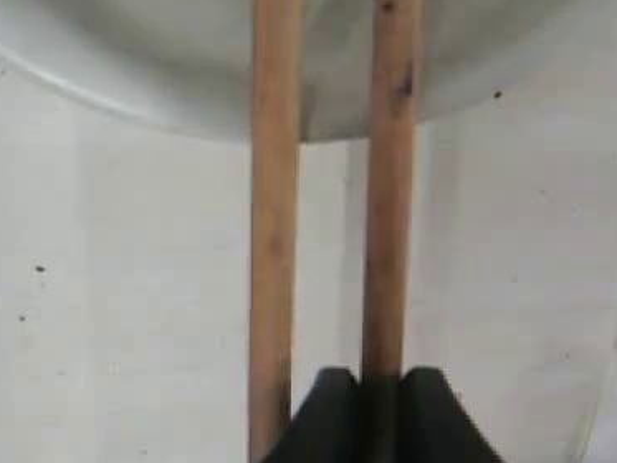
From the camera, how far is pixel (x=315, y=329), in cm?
~18.5 cm

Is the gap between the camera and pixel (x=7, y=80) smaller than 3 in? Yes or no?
no

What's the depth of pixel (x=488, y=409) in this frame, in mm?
~193 mm

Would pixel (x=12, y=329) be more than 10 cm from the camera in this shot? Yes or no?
yes

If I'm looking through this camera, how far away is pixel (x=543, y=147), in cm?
~17.0 cm

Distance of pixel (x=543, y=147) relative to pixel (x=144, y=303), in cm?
~9.3 cm

